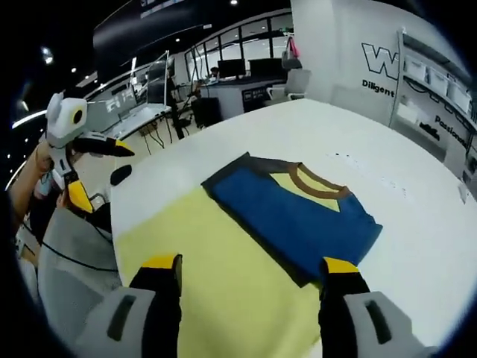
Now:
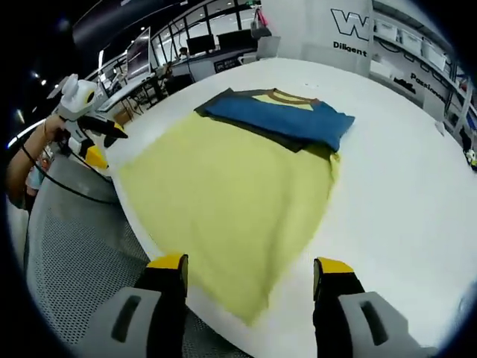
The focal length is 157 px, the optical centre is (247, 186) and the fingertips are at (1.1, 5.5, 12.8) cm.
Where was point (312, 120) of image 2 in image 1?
[334, 232]
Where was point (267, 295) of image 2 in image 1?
out of view
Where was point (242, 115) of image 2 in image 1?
[253, 212]
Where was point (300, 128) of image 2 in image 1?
[316, 248]
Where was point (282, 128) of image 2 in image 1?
[295, 247]
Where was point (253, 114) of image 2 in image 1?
[265, 212]
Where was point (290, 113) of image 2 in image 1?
[310, 217]
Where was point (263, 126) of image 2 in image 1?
[273, 239]
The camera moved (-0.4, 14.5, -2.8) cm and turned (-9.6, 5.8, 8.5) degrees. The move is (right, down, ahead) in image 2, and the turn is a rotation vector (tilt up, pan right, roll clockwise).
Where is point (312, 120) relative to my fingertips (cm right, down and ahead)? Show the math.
Match in image 1: (334, 232)
Lens distortion: too large to triangulate
Depth ≈ 26.3 cm
Right of the camera ≈ 12.4 cm
Down from the camera ≈ -12.7 cm
Offset = (right, down, depth) − fingertips = (12.4, -12.7, 26.3) − (1.1, 5.5, 12.8) = (11.3, -18.2, 13.5) cm
Would closing now pinch that exact spot? no
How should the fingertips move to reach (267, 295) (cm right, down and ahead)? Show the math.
Match in image 1: out of view, so can't triangulate
Depth ≈ 12.0 cm
Right of the camera ≈ 1.8 cm
Down from the camera ≈ 10.0 cm
Offset = (right, down, depth) − fingertips = (1.8, 10.0, 12.0) − (1.1, 5.5, 12.8) = (0.7, 4.5, -0.8) cm
Would closing now pinch that exact spot? no
